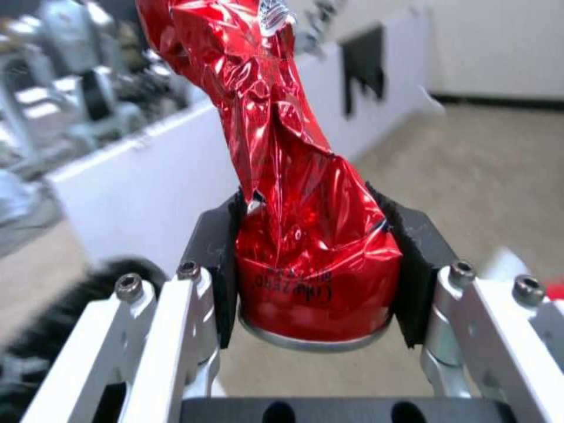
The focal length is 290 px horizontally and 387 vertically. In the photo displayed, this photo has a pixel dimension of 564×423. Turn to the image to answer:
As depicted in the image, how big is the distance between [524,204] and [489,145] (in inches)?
14.09

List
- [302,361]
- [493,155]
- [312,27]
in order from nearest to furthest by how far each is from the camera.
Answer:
1. [302,361]
2. [493,155]
3. [312,27]

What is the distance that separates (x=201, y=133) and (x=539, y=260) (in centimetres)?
96.5

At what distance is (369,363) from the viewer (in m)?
0.659

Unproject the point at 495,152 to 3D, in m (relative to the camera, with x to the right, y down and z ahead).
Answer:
(0.863, -0.172, 1.156)

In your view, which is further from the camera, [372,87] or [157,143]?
[372,87]

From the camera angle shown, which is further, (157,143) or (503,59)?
(503,59)

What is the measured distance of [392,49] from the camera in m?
1.342

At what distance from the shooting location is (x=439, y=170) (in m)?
1.156

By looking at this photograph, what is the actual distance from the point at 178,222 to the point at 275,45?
2.653 ft

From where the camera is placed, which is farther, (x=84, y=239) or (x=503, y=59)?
(x=503, y=59)

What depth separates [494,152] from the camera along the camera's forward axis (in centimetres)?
115.6

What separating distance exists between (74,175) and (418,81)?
157.3 cm

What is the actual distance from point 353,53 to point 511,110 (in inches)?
33.13

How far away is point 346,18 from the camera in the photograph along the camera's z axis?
6.199 ft

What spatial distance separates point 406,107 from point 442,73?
267 mm

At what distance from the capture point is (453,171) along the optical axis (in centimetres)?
112.2

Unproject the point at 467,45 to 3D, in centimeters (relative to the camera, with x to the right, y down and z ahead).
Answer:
(92.3, -61.5, 142.8)

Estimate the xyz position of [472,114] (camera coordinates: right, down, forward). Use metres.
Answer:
(0.954, -0.359, 1.434)

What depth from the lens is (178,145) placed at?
2.661 feet

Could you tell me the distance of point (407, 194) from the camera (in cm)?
108.9

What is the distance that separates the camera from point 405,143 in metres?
1.368

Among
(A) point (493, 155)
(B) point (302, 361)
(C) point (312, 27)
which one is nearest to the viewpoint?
(B) point (302, 361)
